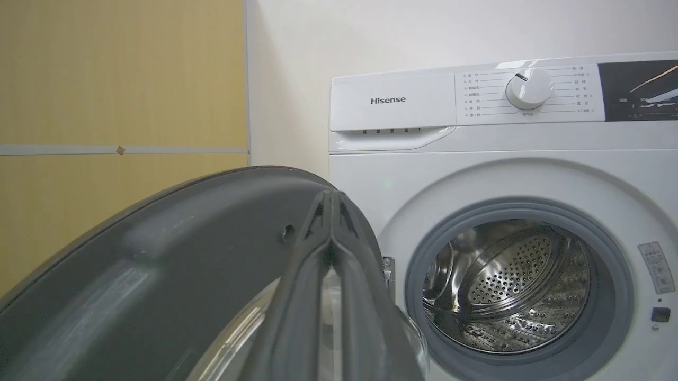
Query: what is distance of the washer to the camera
Measure in inches. Just the number.
Result: 15.4
Query: Ignore everything else; how wide is the dial? Measure in inches. Just the number.
Result: 2.6
